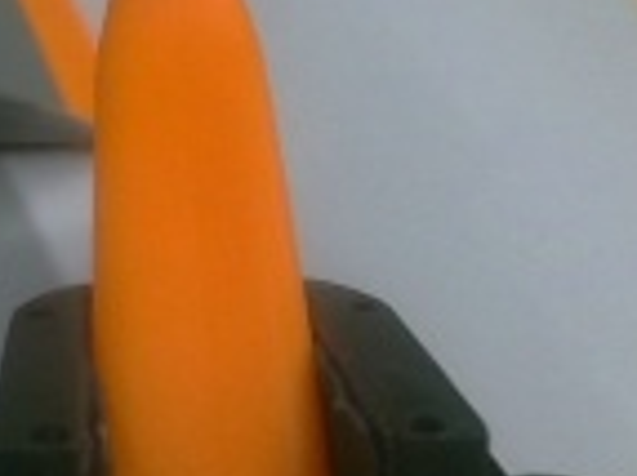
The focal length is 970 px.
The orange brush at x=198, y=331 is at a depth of 0.084 m.
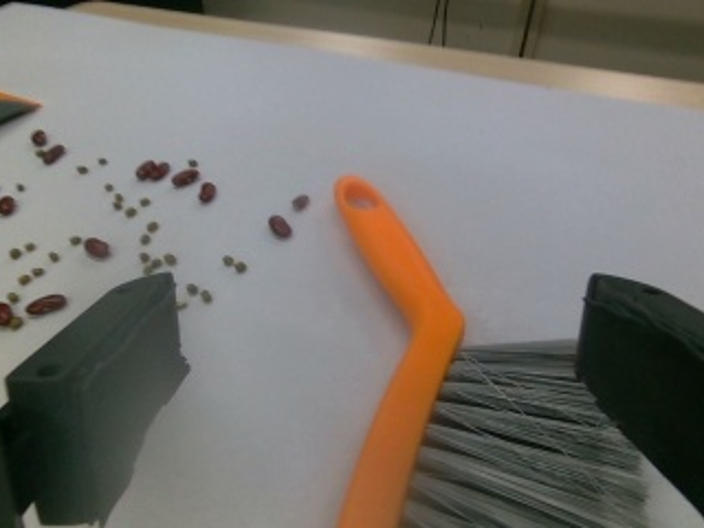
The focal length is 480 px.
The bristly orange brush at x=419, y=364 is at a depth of 0.163 m.
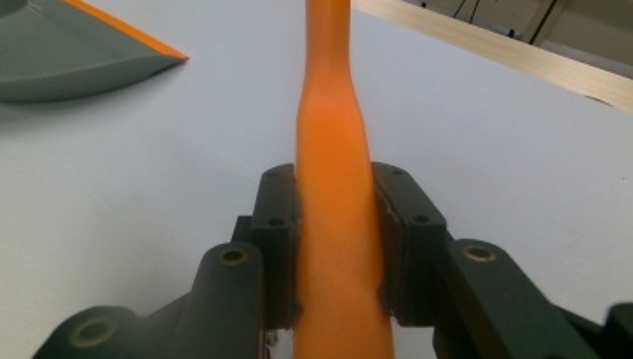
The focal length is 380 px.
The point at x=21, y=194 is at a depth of 0.199 m.
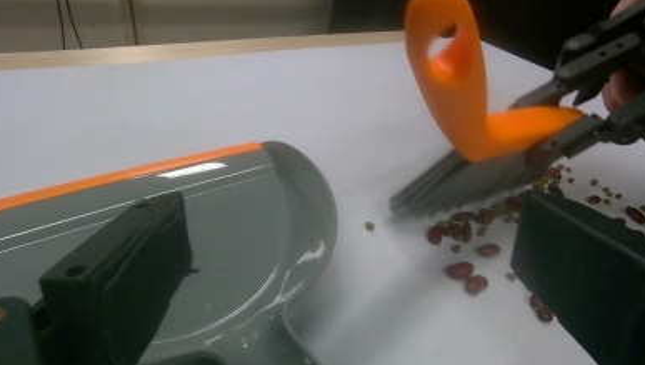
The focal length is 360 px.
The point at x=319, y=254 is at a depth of 0.206 m.
